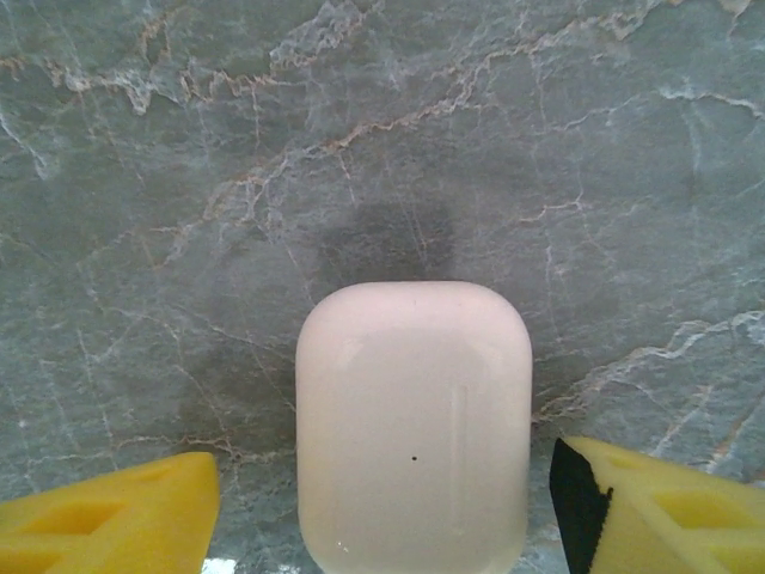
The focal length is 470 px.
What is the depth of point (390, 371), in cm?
7.9
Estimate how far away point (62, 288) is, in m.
0.10
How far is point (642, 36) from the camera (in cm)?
9.7
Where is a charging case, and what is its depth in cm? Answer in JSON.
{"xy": [412, 370], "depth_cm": 7.9}
